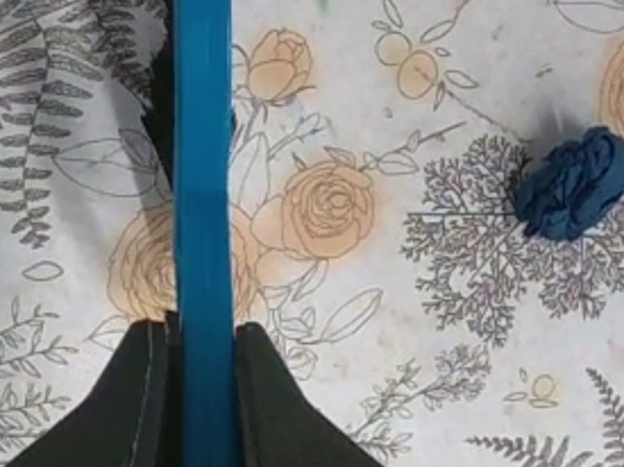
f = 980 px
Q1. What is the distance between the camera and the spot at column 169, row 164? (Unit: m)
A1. 0.238 meters

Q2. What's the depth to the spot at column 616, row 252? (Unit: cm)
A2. 29.7 centimeters

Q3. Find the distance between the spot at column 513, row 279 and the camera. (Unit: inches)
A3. 11.2 inches

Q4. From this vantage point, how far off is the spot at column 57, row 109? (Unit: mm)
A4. 227 millimeters

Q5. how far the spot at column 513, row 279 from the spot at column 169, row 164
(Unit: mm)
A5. 108 millimeters

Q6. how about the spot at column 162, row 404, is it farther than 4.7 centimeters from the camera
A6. yes

